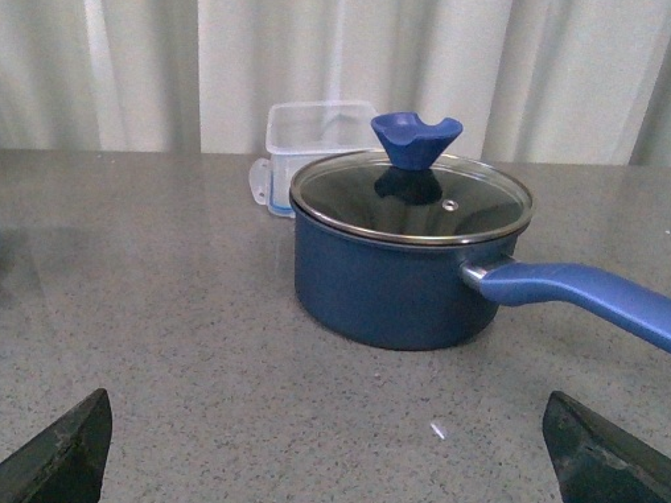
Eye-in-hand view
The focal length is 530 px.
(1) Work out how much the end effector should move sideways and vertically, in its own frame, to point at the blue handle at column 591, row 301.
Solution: right 145 mm and down 63 mm
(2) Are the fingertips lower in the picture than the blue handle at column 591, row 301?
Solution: yes
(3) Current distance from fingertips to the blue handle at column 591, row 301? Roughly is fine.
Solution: approx. 211 mm
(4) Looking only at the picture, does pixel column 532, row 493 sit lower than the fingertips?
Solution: yes
